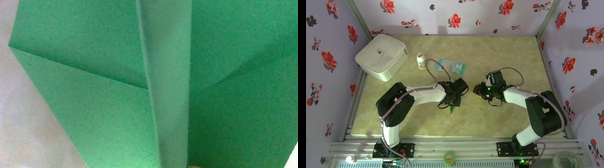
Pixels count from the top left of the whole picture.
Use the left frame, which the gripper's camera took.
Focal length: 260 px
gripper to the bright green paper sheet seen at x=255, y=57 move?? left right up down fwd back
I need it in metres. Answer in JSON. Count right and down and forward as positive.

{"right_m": 0.022, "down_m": -0.043, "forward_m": 0.000}

